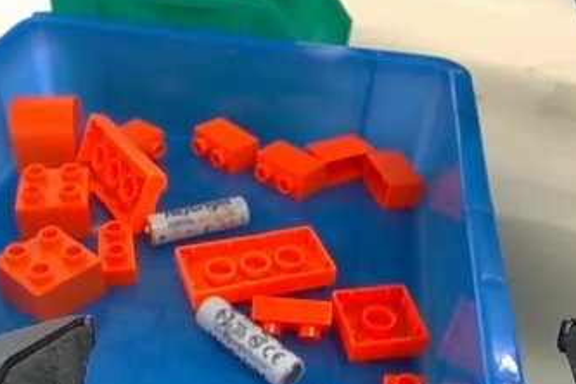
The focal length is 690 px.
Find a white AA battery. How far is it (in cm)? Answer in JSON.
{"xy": [218, 319], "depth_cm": 25.3}
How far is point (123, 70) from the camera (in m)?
0.36
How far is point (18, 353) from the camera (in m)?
0.08
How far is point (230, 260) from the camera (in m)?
0.28
